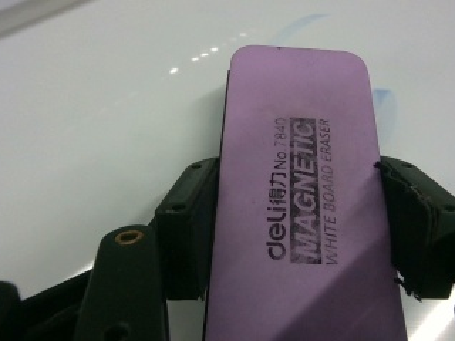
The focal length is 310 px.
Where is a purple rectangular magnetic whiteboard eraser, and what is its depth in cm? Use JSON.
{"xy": [303, 287], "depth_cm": 7.5}
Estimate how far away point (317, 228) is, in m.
0.081
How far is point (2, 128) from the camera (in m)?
0.128
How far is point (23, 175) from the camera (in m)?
0.120
